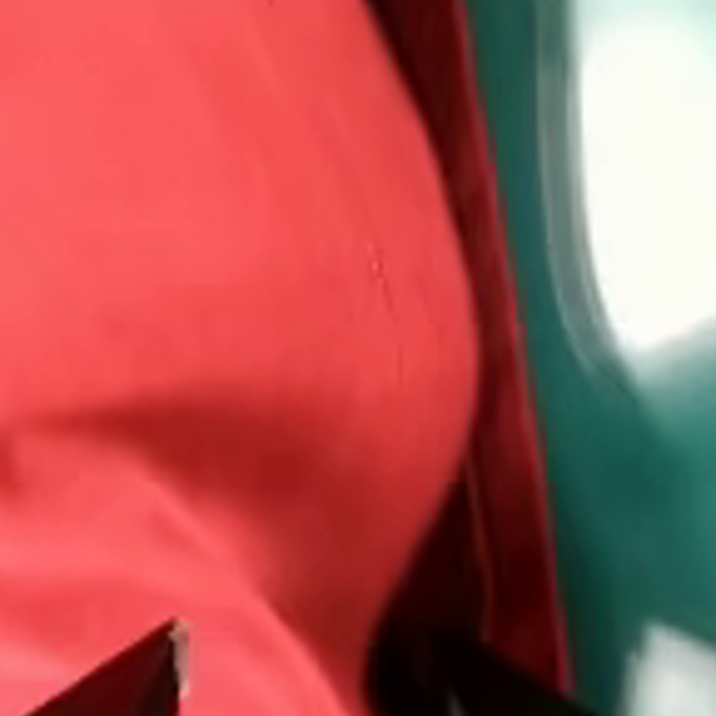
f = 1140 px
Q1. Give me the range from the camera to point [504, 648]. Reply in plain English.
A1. Point [504, 648] is at a depth of 7.2 inches.

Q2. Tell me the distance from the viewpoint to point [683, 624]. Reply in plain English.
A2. The depth at point [683, 624] is 6.8 inches.

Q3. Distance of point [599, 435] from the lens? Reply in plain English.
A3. The picture puts point [599, 435] at a depth of 6.7 inches.

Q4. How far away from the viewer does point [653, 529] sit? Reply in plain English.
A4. Along the camera's viewing axis, point [653, 529] is 6.7 inches out.

